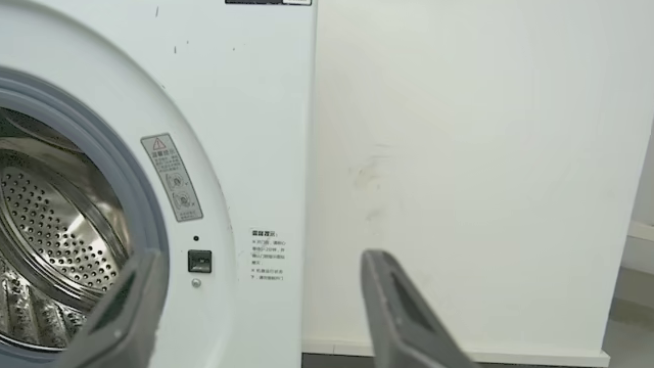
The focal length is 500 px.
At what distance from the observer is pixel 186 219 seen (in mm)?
450

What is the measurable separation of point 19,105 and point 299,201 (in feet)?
0.849

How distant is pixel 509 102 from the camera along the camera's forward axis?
3.355 ft

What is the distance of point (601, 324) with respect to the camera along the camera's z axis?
1134 millimetres

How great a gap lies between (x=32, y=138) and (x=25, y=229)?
6.44 inches

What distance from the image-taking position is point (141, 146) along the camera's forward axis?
434mm

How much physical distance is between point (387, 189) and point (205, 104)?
67.4 centimetres

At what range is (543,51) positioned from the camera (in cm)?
100.6

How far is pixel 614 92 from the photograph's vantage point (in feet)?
3.387

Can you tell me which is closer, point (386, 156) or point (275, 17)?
point (275, 17)

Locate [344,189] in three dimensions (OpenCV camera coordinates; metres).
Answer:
(0.031, 0.012, 1.039)

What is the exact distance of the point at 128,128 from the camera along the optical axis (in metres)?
0.430

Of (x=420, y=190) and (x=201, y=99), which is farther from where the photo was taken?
(x=420, y=190)

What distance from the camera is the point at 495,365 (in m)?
1.138

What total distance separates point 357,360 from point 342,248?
0.264m

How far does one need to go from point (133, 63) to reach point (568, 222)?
0.944m

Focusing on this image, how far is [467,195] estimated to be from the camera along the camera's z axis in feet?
3.469

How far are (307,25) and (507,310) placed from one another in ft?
2.977

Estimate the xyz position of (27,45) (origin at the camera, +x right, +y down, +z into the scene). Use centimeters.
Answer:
(-25.3, -11.8, 40.8)

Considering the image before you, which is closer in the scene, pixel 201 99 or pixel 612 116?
pixel 201 99

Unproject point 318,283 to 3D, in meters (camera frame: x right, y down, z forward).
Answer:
(-0.021, 0.211, 1.063)
